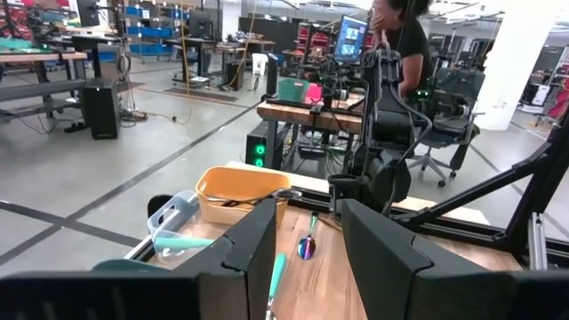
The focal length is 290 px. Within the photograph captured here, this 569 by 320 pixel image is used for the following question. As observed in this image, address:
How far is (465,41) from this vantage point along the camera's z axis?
15.410ft

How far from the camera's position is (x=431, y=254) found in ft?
0.210

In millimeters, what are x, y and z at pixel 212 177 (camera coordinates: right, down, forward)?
(-179, 37, 703)

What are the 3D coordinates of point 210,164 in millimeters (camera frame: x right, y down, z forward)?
(-768, 18, 2911)

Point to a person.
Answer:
(404, 36)

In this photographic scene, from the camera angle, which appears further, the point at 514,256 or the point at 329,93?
the point at 329,93

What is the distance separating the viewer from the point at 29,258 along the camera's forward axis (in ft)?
5.130

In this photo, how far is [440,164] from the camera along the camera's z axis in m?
3.090

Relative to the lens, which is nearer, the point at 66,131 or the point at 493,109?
the point at 66,131

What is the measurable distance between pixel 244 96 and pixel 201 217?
5246 mm

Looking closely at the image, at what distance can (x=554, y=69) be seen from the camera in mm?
4853

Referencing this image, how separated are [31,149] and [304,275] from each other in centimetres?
339.2

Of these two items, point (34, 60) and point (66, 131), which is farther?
point (66, 131)

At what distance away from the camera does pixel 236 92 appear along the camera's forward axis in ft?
19.589

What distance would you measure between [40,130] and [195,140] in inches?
67.91

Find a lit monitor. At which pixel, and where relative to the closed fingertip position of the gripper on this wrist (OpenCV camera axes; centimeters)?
(349, 37), offset (58.3, -118.2, 256.8)

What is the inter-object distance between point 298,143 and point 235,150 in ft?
2.691

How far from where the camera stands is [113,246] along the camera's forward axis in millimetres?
1713

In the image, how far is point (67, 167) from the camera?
2535mm
